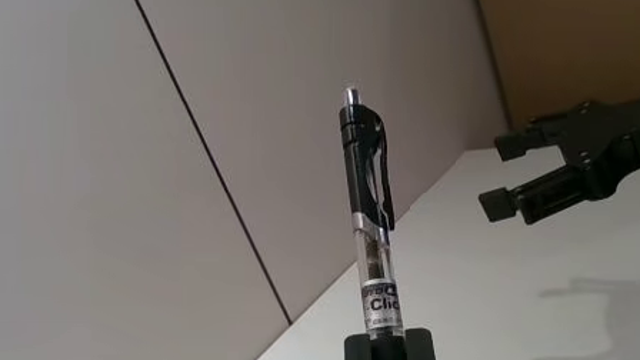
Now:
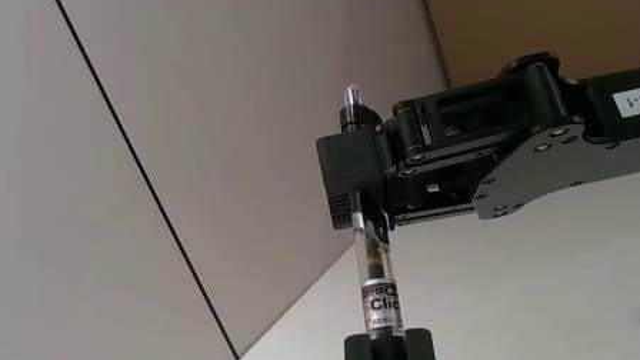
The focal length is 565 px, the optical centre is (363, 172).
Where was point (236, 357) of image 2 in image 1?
[289, 322]
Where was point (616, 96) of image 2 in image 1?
moved
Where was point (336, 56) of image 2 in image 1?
[384, 38]
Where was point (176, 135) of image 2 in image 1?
[235, 113]
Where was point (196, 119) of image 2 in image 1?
[253, 99]
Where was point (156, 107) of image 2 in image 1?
[217, 88]
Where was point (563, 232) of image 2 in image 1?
[606, 210]
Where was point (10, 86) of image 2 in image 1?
[90, 67]
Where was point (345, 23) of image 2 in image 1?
[392, 6]
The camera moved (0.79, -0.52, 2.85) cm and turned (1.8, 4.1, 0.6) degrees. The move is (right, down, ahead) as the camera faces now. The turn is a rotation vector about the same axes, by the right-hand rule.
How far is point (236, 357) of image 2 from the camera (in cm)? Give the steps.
Same point in image 1: (289, 322)
Lens distortion: small
Corrected for the turn = (289, 322) rotated by (-1.8, -4.1, -0.6) degrees = (248, 344)
Parallax in y = 344 - 357 = -13 px
Pixels from centre = 344 - 172 = 172 px
Depth = (focal length × move down - pixels from centre × move ahead) / parallax = (565 × (-0.52) - 172 × 2.85) / (-13) = (-293.8 - 490.2) / (-13) = -784 / (-13) = 60.3 cm
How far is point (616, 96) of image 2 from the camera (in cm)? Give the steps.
Same point in image 1: it moved, so can't triangulate
Depth ≈ 19.1 cm
